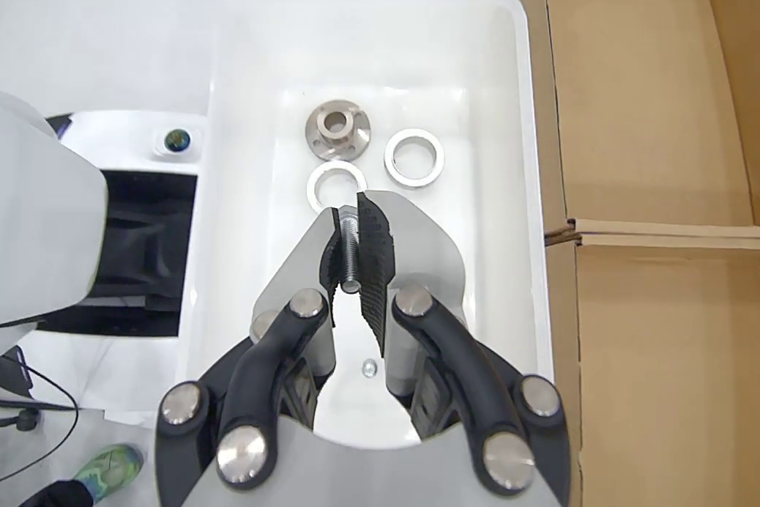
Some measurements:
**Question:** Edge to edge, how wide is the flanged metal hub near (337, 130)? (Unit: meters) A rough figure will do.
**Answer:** 0.06 m, roughly.

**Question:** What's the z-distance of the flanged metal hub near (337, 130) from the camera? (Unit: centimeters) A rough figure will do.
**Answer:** Estimated at 30 cm.

